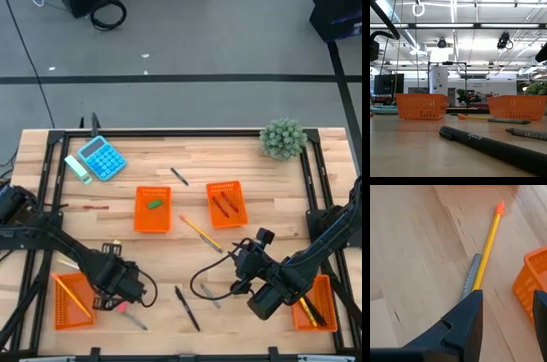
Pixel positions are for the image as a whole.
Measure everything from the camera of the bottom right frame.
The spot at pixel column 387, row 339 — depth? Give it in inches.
7.8

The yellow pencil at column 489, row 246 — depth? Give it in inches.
10.6

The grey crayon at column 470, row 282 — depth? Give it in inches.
9.5

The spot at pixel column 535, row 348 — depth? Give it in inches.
9.1

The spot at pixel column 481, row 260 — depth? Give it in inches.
10.2

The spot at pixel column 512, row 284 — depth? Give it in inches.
9.8

